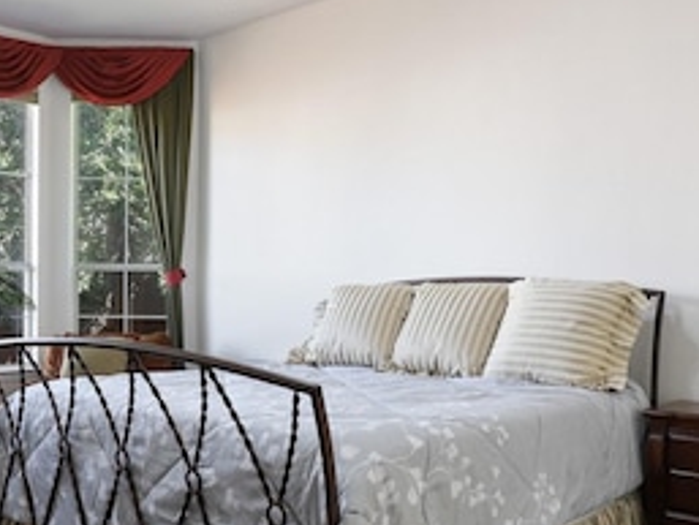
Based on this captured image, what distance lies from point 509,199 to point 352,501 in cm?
239

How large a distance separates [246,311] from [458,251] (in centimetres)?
166

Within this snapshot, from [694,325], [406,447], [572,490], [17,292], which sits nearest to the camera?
[406,447]

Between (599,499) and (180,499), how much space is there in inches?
55.1

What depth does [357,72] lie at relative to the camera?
469 cm

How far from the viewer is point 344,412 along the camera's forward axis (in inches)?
95.9

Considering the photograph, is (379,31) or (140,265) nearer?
(379,31)

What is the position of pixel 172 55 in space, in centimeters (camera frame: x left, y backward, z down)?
(115, -549, -133)

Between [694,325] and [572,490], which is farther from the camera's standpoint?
[694,325]

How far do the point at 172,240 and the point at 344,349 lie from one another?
83.2 inches

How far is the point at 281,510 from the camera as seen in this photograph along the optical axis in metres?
1.97

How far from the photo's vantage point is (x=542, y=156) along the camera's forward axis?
3867 millimetres

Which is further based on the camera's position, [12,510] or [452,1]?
[452,1]

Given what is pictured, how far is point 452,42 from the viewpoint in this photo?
4.24 m

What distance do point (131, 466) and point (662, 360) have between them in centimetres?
216

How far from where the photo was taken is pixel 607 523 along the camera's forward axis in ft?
9.53

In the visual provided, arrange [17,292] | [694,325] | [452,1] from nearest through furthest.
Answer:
[694,325] < [452,1] < [17,292]

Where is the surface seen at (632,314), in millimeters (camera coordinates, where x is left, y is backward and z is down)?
(-1071, -3243, 201)

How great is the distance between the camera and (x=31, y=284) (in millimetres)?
5401

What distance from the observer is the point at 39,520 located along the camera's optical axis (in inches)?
108

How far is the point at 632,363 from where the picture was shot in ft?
11.4

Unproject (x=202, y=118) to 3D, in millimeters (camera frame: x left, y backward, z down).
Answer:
(966, -5546, -936)

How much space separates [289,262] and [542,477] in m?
2.76
